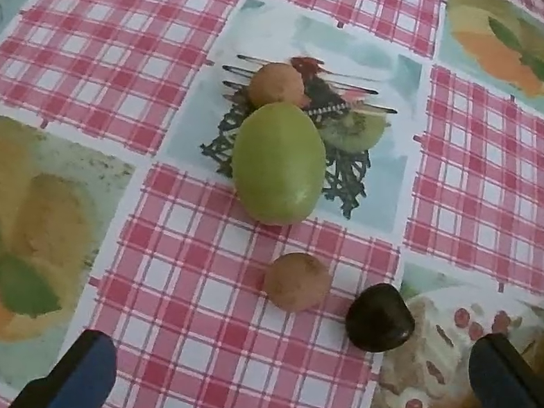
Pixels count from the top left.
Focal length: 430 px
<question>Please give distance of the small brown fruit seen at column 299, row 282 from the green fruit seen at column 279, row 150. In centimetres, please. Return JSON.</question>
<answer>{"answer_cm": 5.1}</answer>
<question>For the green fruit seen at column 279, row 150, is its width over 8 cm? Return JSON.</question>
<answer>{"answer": false}</answer>
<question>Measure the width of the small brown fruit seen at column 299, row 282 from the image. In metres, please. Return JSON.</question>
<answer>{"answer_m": 0.025}</answer>
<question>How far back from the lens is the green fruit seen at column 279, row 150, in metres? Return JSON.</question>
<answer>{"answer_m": 0.163}</answer>
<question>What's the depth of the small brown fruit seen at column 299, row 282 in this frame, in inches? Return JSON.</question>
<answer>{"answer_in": 6.4}</answer>
